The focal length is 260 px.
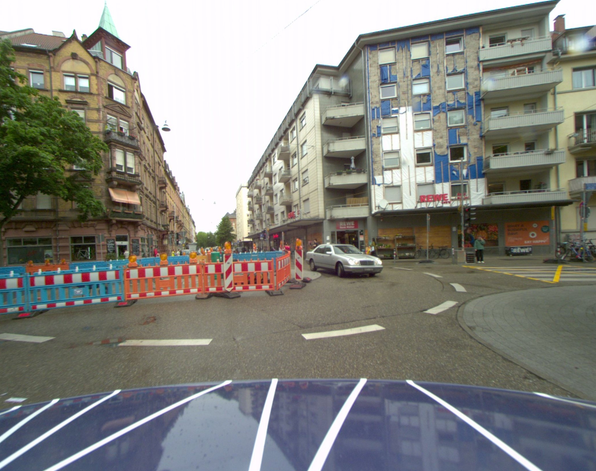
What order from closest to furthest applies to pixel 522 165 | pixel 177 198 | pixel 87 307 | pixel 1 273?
pixel 87 307, pixel 1 273, pixel 522 165, pixel 177 198

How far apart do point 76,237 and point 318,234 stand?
21081 mm

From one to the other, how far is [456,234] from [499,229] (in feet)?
9.49

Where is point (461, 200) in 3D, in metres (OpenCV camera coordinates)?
(11.16, -2.39, 19.35)

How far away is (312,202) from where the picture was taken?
24.2 m

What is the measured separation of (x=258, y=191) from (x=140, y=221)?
85.0 ft

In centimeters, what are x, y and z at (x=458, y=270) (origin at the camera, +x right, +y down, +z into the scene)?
(816, 182, 1417)

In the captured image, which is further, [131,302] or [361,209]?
[361,209]

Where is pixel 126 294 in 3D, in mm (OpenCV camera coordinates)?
(-6581, 2258, 9443)

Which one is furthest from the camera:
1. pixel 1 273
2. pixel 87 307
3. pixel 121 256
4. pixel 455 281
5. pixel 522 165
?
pixel 121 256

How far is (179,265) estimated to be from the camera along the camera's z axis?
2108 centimetres

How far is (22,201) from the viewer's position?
16.3 m

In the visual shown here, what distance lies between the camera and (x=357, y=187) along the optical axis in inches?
916

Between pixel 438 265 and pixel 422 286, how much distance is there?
799 centimetres

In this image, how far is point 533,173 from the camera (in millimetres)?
21081

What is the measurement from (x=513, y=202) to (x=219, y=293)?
21.6 meters

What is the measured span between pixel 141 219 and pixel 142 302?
803 inches

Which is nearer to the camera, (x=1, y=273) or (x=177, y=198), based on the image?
(x=1, y=273)

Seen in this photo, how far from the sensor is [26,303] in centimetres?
851

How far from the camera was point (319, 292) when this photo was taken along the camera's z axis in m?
8.86

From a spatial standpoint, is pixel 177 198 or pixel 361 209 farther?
pixel 177 198

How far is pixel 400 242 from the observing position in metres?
21.4

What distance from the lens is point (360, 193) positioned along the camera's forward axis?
23.2 m
